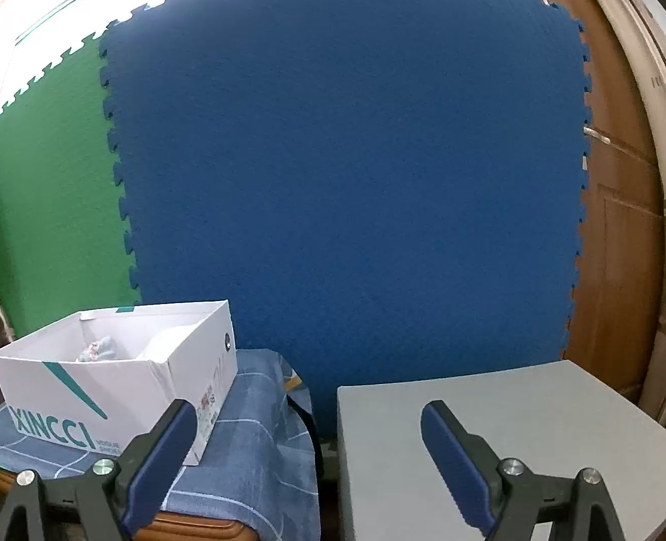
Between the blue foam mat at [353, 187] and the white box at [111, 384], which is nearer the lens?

The closer one is the white box.

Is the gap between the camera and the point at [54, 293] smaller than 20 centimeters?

no

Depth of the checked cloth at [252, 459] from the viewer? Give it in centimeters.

Somewhere near 25.6 centimeters.

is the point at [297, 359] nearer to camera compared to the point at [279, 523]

no

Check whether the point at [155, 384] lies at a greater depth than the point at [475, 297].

no

